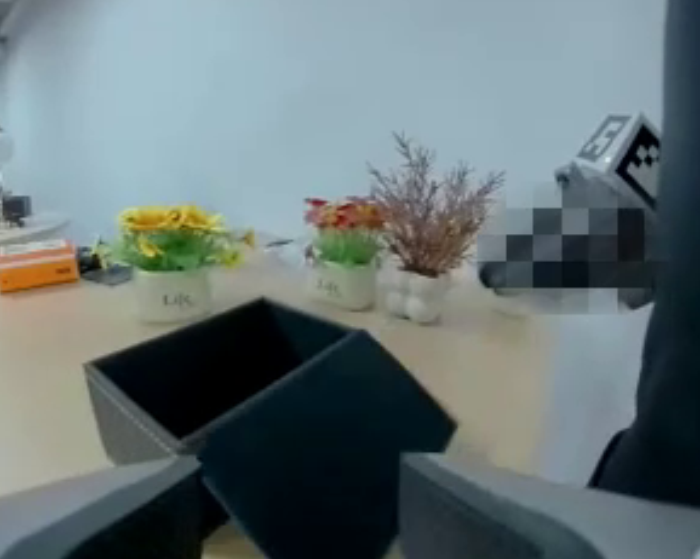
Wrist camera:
box visible: YES
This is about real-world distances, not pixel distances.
d(pixel (369, 52), pixel (115, 543)): 1.160 metres
estimated 3D distance, pixel (100, 494) to pixel (124, 490): 0.007 metres
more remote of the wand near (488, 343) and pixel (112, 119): not in frame
